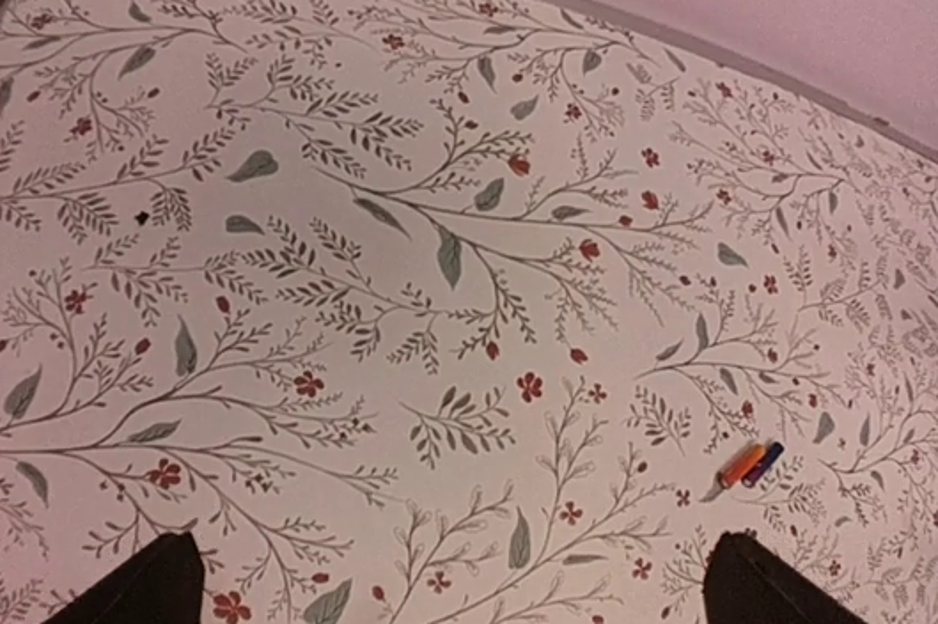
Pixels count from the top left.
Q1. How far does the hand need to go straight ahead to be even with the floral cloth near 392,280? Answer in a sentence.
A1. The gripper's remaining advance to be level with the floral cloth near 392,280 is 25.1 cm.

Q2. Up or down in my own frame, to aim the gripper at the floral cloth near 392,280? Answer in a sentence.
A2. To aim directly at the floral cloth near 392,280, the end effector must shift, in its own frame, down.

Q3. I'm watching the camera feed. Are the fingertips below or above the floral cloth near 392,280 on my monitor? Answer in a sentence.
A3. The fingertips appear below the floral cloth near 392,280 in the picture.

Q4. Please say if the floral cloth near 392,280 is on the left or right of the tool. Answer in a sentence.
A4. With respect to the fingers, the floral cloth near 392,280 is located on the left.

